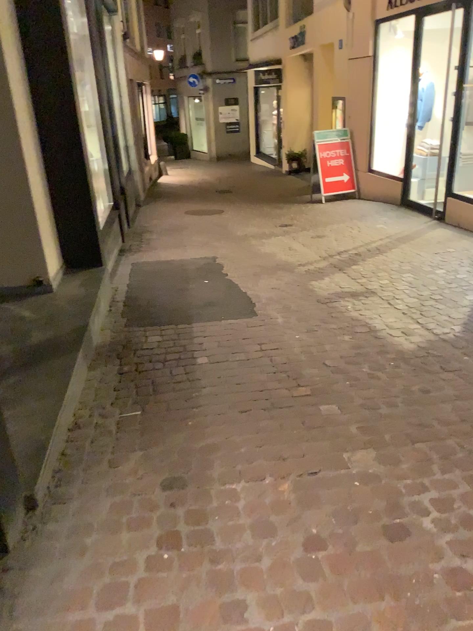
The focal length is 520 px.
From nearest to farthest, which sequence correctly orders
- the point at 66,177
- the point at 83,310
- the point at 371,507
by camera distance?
the point at 371,507 < the point at 83,310 < the point at 66,177

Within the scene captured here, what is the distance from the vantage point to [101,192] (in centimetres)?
496

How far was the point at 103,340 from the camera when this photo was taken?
11.5 ft

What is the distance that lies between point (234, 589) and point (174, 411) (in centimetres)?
114

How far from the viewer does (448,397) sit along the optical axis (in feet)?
8.66

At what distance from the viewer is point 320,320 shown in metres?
3.73

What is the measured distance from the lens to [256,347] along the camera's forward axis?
3338mm

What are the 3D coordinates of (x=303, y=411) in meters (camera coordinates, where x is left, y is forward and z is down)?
(-0.33, 2.56, 0.50)

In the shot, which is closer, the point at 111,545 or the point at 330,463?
the point at 111,545

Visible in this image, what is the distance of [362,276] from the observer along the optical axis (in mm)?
4723

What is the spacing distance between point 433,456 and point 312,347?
48.6 inches

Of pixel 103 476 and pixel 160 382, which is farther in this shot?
pixel 160 382

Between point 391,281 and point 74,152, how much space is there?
288cm

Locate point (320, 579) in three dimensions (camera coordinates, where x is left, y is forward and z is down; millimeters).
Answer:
(-258, 1594, 824)

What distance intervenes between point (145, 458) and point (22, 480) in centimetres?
49

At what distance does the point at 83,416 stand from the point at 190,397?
1.77 feet

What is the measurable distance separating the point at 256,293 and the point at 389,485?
2573 mm

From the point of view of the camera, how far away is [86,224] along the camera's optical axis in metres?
4.39

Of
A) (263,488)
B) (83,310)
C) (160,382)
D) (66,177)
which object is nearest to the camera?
(263,488)

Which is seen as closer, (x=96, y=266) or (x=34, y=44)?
(x=34, y=44)

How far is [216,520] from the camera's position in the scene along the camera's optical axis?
185 cm

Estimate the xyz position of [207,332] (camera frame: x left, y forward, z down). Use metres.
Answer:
(0.20, 3.62, 0.17)

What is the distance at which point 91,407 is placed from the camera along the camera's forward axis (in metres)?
2.69
